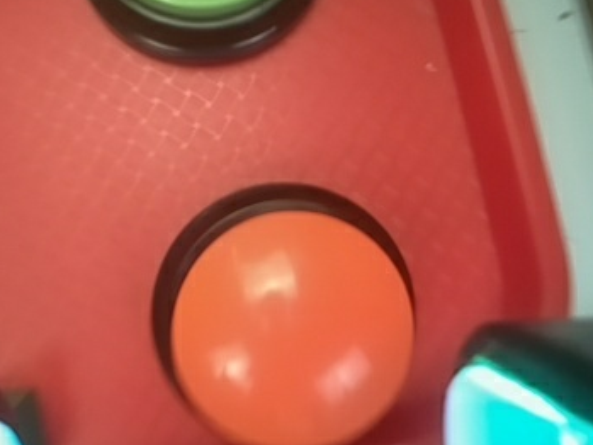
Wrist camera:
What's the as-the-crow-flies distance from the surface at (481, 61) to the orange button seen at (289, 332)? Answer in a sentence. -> The vector from the surface at (481, 61) to the orange button seen at (289, 332) has a length of 11.1 centimetres.
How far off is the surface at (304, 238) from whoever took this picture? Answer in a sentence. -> From the viewpoint of this photo, the surface at (304, 238) is 16.4 centimetres away.
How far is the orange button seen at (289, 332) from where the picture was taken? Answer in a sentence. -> Judging by eye, the orange button seen at (289, 332) is 16.3 centimetres from the camera.
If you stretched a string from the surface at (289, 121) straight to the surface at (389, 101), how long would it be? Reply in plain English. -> Straight-line distance, the surface at (289, 121) to the surface at (389, 101): 3.6 centimetres.
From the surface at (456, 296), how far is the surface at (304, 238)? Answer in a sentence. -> The distance of the surface at (456, 296) from the surface at (304, 238) is about 7.2 centimetres.
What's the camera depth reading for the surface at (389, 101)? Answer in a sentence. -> The surface at (389, 101) lies at roughly 20.2 centimetres from the camera.
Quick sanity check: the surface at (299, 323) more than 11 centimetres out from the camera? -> Yes
